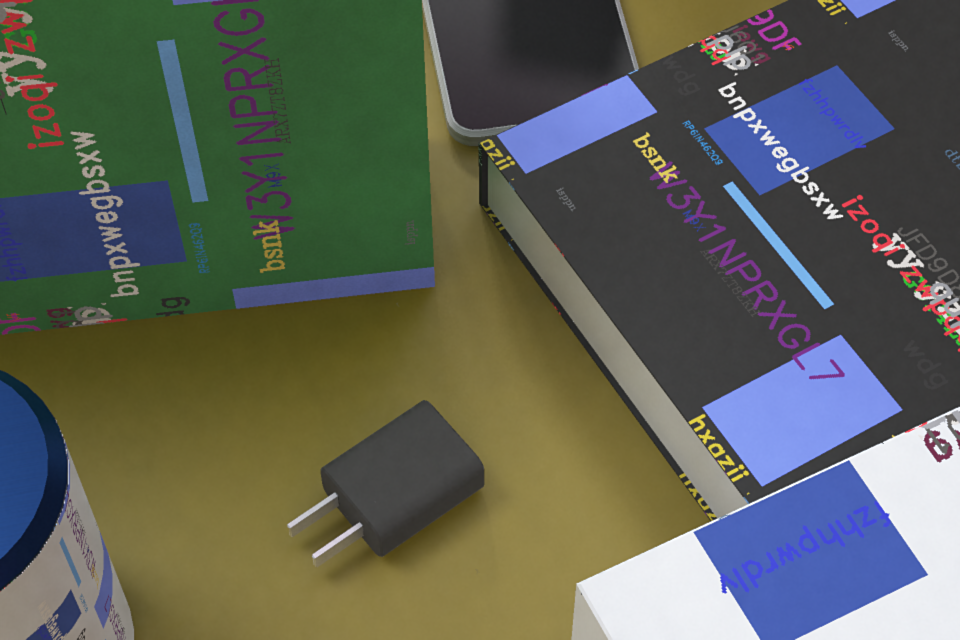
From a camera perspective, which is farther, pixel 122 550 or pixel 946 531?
pixel 122 550

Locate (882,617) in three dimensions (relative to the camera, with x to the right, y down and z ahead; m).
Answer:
(0.101, 0.075, 0.469)

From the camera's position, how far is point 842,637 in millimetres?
467

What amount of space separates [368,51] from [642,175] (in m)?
0.120

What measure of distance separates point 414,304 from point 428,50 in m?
0.110

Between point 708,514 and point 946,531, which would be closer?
point 946,531

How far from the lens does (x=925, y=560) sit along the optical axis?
478 millimetres

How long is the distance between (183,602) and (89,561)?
0.076m

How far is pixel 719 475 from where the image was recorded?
21.64 inches

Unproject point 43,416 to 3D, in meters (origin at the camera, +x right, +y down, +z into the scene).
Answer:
(-0.108, 0.024, 0.464)

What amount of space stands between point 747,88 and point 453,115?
4.00 inches

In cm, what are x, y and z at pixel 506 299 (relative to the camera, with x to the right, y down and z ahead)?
(0.9, -0.7, 61.3)

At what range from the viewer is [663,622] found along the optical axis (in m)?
0.469

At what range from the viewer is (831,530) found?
0.483m

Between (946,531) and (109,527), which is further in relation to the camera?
(109,527)

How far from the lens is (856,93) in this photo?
61.6 centimetres

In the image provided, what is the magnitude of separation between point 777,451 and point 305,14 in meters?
0.184

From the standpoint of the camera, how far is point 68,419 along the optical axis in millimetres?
589

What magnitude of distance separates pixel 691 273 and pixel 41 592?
225mm

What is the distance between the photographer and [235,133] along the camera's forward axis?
0.537 metres

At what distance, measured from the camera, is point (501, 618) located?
550 mm
